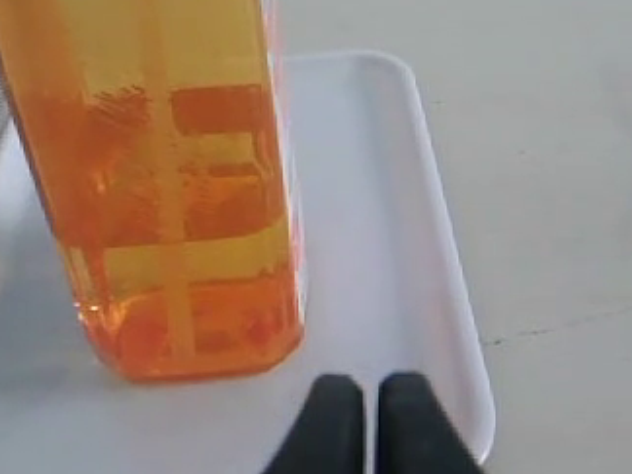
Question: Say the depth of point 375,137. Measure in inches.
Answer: It's about 17.6 inches away.

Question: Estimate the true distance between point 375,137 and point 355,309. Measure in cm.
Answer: Close to 11.3 centimetres.

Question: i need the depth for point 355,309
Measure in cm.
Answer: Around 36.3 centimetres.

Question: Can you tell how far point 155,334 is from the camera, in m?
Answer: Depth: 0.326 metres.

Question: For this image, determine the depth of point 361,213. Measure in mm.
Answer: I'd estimate 405 millimetres.

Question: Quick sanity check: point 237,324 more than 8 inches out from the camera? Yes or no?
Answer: yes

